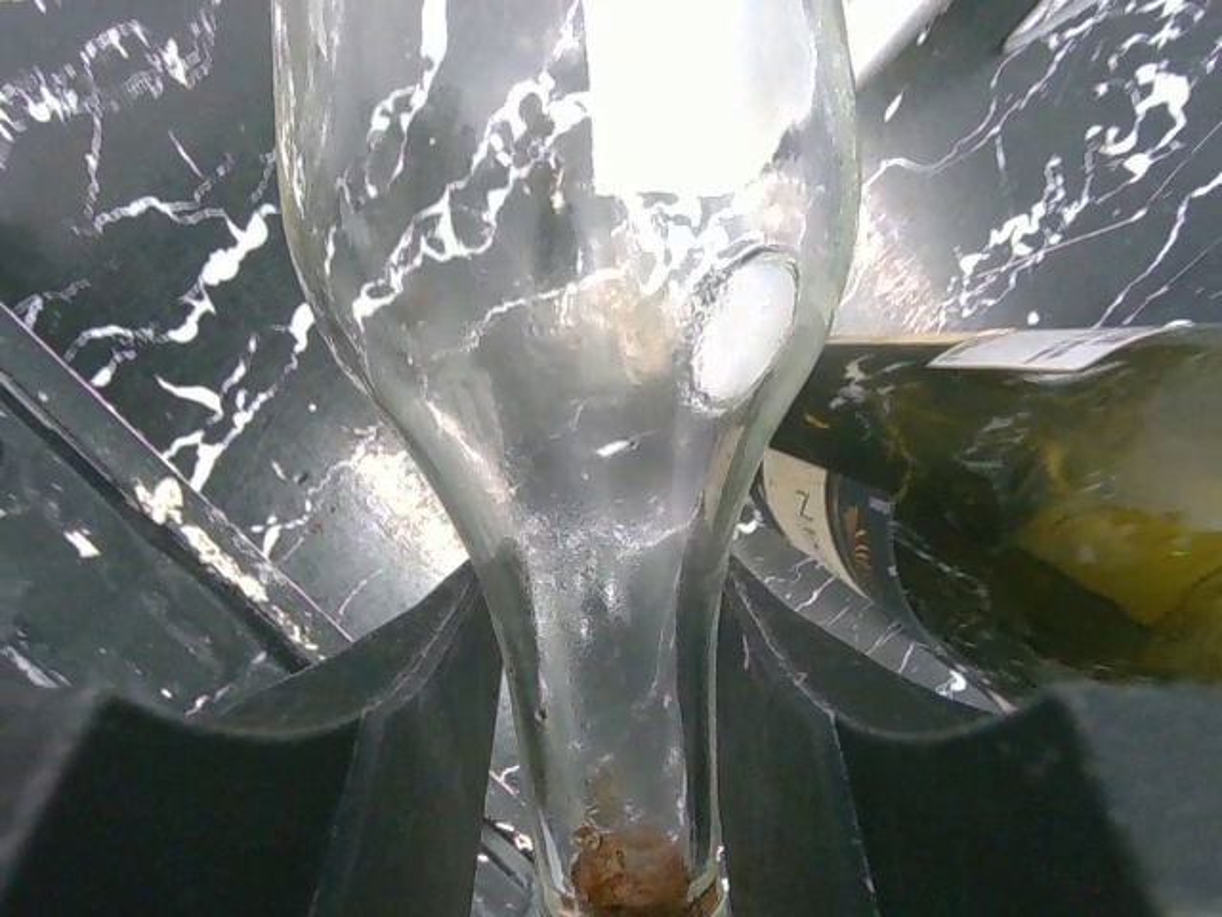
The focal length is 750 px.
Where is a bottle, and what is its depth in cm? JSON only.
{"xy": [1012, 488], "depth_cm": 12.2}
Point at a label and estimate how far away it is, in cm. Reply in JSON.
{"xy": [1020, 352], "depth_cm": 13.8}
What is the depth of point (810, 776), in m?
0.072
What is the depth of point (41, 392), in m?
0.261
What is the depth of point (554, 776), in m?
0.113
